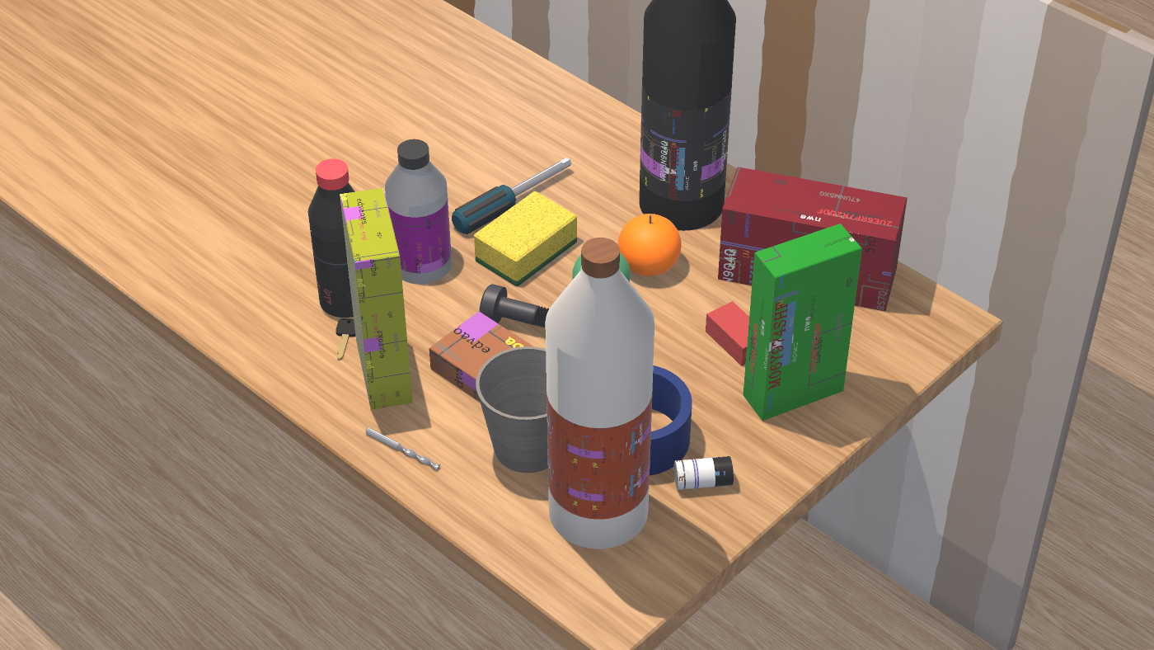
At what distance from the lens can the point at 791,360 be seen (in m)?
1.803

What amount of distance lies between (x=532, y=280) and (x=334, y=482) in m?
0.842

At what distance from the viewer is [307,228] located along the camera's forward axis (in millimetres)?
2036

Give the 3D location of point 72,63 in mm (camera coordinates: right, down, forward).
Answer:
(-565, -292, 2235)

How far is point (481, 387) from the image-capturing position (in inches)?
69.72

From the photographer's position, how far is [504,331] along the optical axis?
188.7cm

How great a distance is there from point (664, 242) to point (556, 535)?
0.348 m

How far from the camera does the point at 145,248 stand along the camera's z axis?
2015 mm

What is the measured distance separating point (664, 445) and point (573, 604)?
173 millimetres

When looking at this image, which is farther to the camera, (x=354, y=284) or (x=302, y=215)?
(x=302, y=215)

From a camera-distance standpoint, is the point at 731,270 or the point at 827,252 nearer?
the point at 827,252

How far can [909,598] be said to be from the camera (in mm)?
2583

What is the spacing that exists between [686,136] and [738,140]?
16.51 inches

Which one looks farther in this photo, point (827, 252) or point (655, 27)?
point (655, 27)

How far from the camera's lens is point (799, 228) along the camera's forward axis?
190.5cm

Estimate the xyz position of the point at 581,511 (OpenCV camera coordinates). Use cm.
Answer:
(0.4, 15.9, 170.4)

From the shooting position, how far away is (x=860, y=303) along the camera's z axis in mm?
1948
